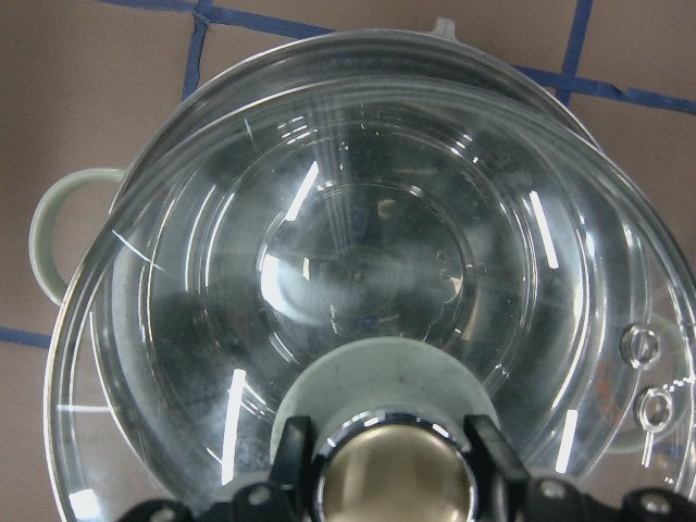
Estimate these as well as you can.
What's the depth to the surface at (153, 330)? Answer in a sentence. The image puts the surface at (153, 330) at a depth of 8.5 in.
When you look at this picture and think about how far things are from the camera, which would you say is nearer, the surface at (72, 400) or the surface at (198, 407)? Answer in a sentence. Comparing the surface at (72, 400) and the surface at (198, 407), the smaller distance from the camera belongs to the surface at (72, 400).
Is it the surface at (644, 221) or the surface at (571, 318) that's closer to the camera? Answer in a sentence. Checking the surface at (644, 221) against the surface at (571, 318), the one with less depth is the surface at (644, 221).
Find the distance between the surface at (678, 405) and the camera. Answer in a sentence. Seen from the camera, the surface at (678, 405) lies at a depth of 7.8 in.
Is the camera more than 4 in away from the surface at (236, 164)? Yes.
Distance of the surface at (678, 405) relative to the surface at (72, 400)? Answer in a sentence. Measured in 3D, the distance from the surface at (72, 400) to the surface at (678, 405) is 9.2 in.
